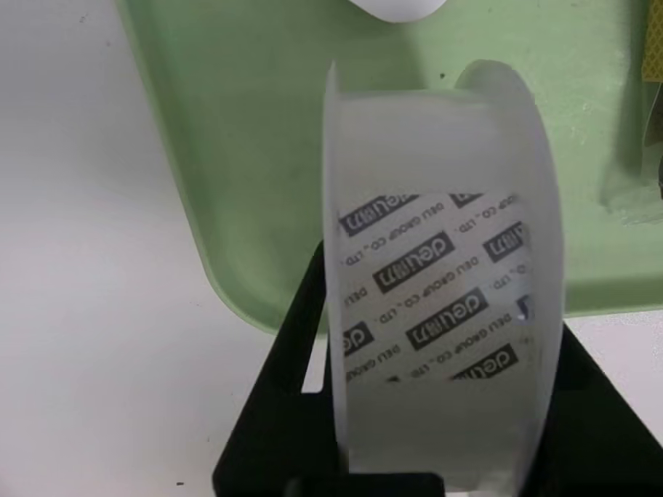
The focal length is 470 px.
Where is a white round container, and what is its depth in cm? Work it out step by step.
Position in the image: (440, 290)
Endpoints: (327, 293), (563, 285)
Apparent size = √((563 − 327)² + (293 − 285)²) = 236 px
Real size ≈ 3.8 cm
Distance from the camera = focal length × real size / apparent size = 470 × 3.8 / 236 = 7.6 cm
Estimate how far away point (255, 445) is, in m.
0.074
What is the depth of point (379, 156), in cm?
8.0
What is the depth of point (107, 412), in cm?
22.1
